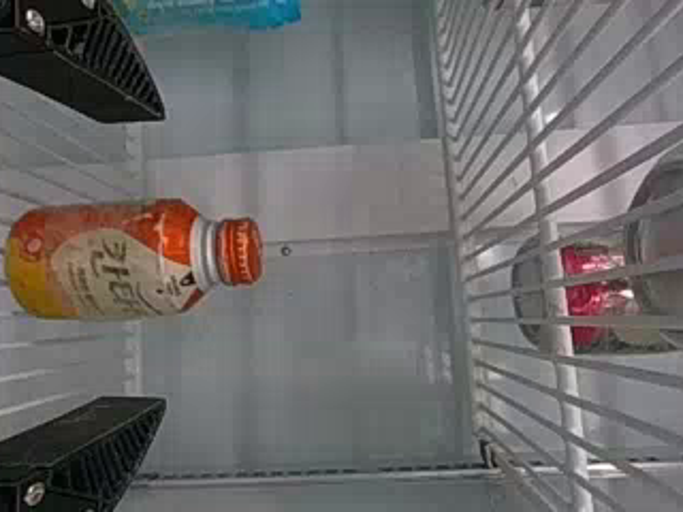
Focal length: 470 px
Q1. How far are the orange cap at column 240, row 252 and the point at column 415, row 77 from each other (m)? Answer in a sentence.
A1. The straight-line distance between the orange cap at column 240, row 252 and the point at column 415, row 77 is 0.286m.

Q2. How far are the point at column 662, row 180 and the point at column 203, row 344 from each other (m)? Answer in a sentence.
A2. The straight-line distance between the point at column 662, row 180 and the point at column 203, row 344 is 0.360m.

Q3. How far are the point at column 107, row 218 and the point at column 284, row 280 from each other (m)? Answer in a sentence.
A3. The straight-line distance between the point at column 107, row 218 and the point at column 284, row 280 is 0.193m.

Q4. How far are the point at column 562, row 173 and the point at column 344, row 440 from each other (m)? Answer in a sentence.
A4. The straight-line distance between the point at column 562, row 173 and the point at column 344, row 440 is 0.292m.

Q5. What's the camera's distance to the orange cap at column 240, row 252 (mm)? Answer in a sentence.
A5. The orange cap at column 240, row 252 appears at a camera distance of 242mm.

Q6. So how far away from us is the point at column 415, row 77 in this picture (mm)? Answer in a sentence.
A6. From the viewpoint of this photo, the point at column 415, row 77 is 438mm away.

